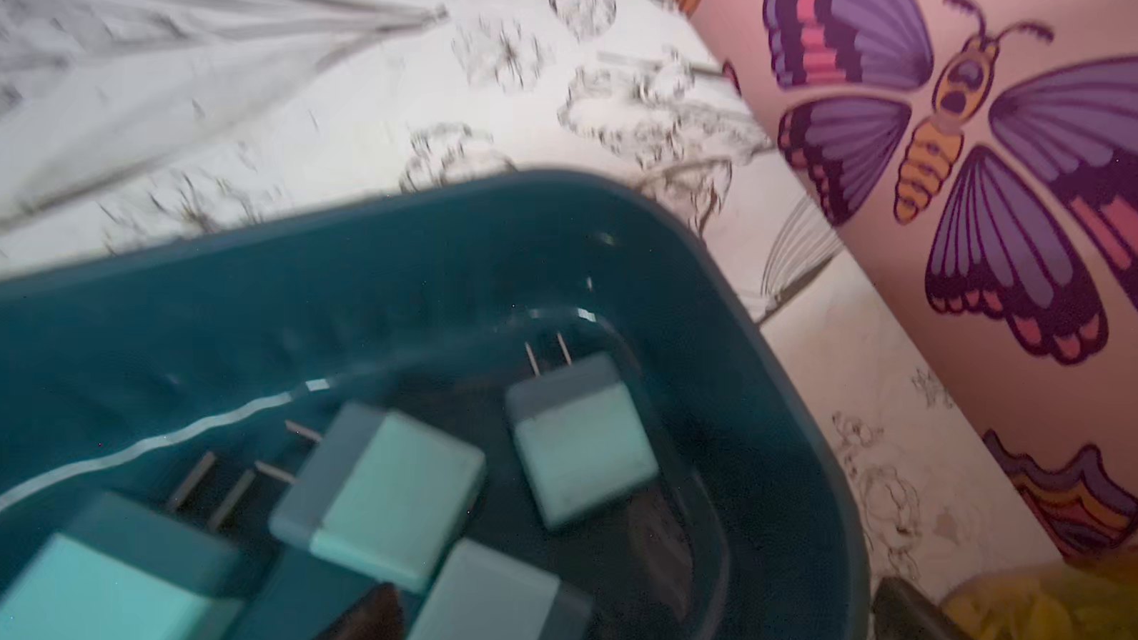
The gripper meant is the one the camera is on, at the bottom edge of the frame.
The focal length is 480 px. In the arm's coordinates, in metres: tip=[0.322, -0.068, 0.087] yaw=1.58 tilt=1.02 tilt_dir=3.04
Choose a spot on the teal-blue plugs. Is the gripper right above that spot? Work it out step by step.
Teal-blue plugs: at (379, 488)
Going straight down, the gripper lands at: (597, 626)
Offset right in the image ~ -0.071 m
Offset up in the image ~ 0.032 m
Image right, in the arm's axes = (cos(yaw), sin(yaw)) = (cos(1.58), sin(1.58)) = (-0.009, 1.000)
Image up, in the arm's axes = (-sin(yaw), cos(yaw)) = (-1.000, -0.009)
Move = offset right * image right + offset up * image up = -0.071 * (-0.009, 1.000) + 0.032 * (-1.000, -0.009) = (-0.031, -0.071) m
Target = tip + move = (0.322, -0.068) + (-0.031, -0.071) = (0.291, -0.139) m
Distance to move = sqrt((-0.031)**2 + (-0.071)**2) = 0.077 m
Lined up (within 0.02 m)? 0.077 >= 0.02, so no
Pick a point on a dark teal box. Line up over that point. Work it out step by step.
Dark teal box: at (781, 435)
Going straight down, the gripper lands at: (597, 626)
Offset right in the image ~ 0.048 m
Offset up in the image ~ 0.047 m
Image right, in the arm's axes = (cos(yaw), sin(yaw)) = (cos(1.58), sin(1.58)) = (-0.009, 1.000)
Image up, in the arm's axes = (-sin(yaw), cos(yaw)) = (-1.000, -0.009)
Move = offset right * image right + offset up * image up = 0.048 * (-0.009, 1.000) + 0.047 * (-1.000, -0.009) = (-0.047, 0.048) m
Target = tip + move = (0.322, -0.068) + (-0.047, 0.048) = (0.275, -0.020) m
Distance to move = sqrt((-0.047)**2 + 0.048**2) = 0.067 m
Already lined up (within 0.02 m)? 0.067 >= 0.02, so no
